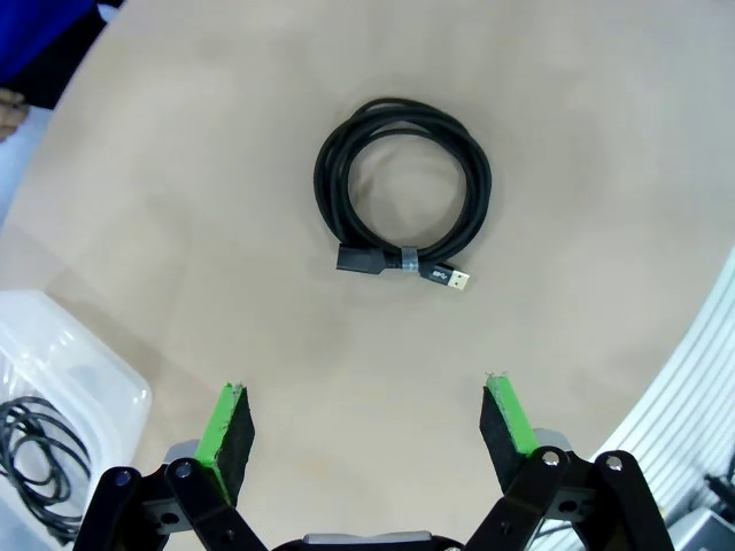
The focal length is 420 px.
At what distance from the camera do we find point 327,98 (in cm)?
28.9

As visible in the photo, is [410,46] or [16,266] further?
[16,266]

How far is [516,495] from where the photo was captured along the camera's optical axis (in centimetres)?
8.4

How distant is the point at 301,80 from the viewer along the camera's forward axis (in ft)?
0.94

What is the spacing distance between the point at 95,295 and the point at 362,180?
9.97 inches

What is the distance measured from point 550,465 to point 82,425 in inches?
10.24

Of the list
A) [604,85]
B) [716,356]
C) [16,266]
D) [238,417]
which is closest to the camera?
[238,417]

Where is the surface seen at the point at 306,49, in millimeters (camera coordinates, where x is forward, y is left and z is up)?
(284, 45, 179)

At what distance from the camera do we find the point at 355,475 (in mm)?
331

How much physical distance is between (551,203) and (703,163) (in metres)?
0.18

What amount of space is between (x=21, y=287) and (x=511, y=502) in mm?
454

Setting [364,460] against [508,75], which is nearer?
[508,75]

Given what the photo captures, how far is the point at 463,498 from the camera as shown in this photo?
333 mm

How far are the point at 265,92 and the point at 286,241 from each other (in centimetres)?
11.7

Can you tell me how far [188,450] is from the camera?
10.2 cm

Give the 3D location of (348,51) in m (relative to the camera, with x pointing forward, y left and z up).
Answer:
(0.283, 0.013, 0.177)

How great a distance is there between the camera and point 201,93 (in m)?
0.29

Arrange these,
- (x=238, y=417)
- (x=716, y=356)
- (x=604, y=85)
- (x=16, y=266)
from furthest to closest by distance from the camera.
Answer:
(x=716, y=356), (x=16, y=266), (x=604, y=85), (x=238, y=417)

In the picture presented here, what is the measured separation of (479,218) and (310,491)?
0.27 meters

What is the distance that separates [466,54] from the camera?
28.0 centimetres

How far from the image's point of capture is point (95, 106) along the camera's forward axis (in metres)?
0.29

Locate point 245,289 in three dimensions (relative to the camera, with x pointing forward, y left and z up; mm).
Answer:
(312, 92, -5)

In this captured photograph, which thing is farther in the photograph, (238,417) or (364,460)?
(364,460)
